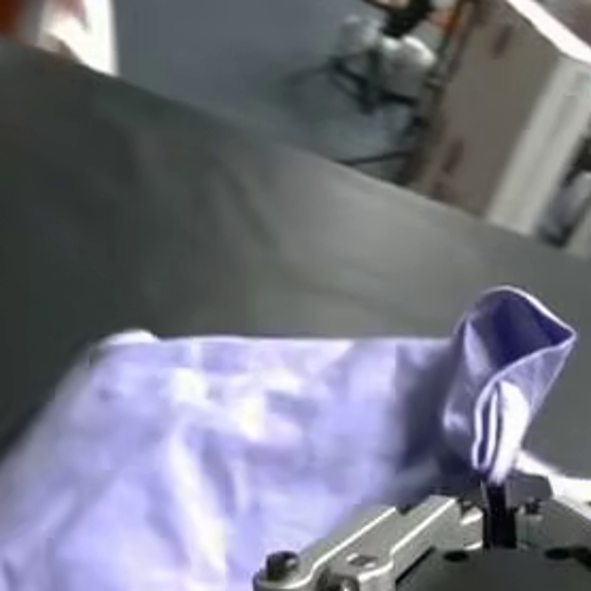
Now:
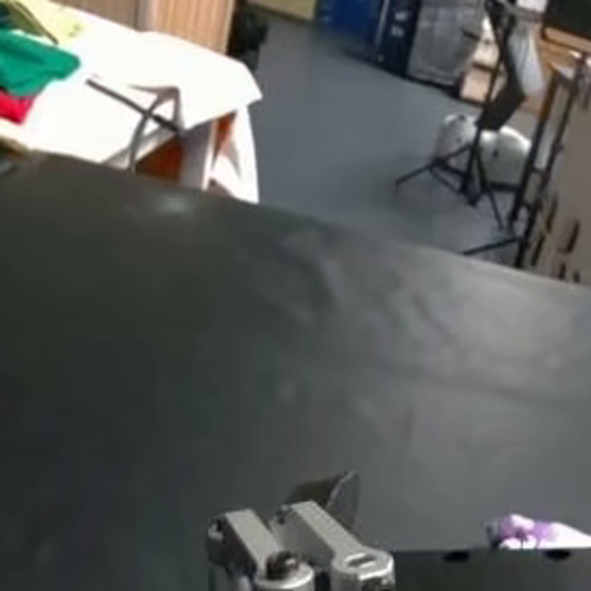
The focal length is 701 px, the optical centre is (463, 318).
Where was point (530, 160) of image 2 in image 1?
[429, 74]
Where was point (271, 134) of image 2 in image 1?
[153, 6]
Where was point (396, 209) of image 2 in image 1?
[284, 107]
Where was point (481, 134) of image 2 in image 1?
[383, 41]
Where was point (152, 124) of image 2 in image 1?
out of view
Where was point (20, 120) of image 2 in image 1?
out of view
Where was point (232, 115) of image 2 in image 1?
out of view
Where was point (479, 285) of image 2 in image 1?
[309, 180]
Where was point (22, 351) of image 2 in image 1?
out of view
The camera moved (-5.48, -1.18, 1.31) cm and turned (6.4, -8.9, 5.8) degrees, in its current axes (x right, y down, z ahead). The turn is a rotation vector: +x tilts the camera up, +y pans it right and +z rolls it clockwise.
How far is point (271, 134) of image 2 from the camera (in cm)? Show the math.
Same point in image 1: (153, 6)
Lens distortion: small
Corrected for the turn = (153, 6) rotated by (-6.4, 8.9, -5.8) degrees = (262, 134)
Disparity in x = 262 − 271 = -9 px, too small to triangulate
Depth ≈ 346.0 cm
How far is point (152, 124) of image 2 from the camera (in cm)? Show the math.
Same point in image 1: out of view, so can't triangulate
Depth ≈ 74.9 cm
